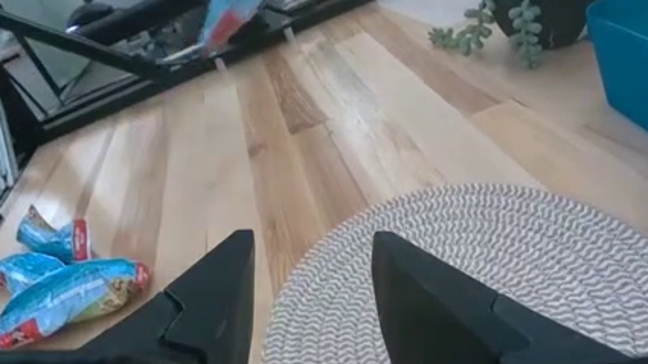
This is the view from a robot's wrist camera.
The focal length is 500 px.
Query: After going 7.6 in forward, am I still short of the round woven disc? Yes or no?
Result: no
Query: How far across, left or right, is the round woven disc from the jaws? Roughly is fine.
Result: right: 5 in
